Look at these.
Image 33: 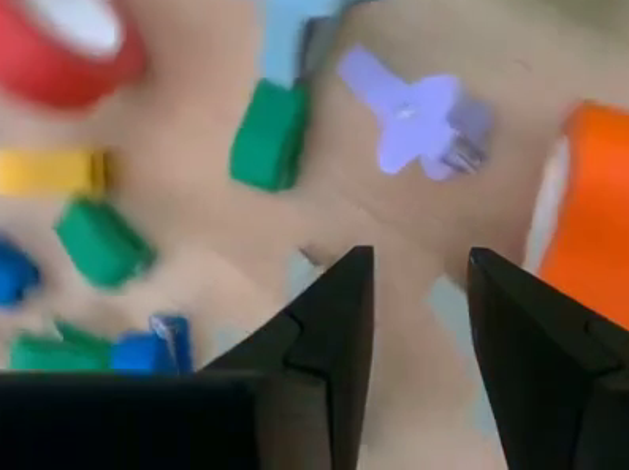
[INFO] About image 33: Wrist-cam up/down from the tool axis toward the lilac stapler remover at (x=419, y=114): Up
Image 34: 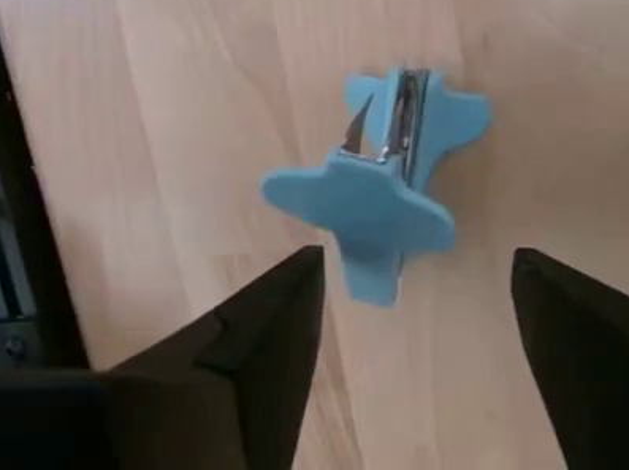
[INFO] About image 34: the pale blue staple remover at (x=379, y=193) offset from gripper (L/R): 0.010 m to the left
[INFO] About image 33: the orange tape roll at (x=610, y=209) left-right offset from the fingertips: 0.043 m to the right
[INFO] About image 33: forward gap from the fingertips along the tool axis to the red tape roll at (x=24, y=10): 0.062 m
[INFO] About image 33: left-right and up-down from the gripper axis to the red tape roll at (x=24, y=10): 0.115 m to the left / 0.051 m up
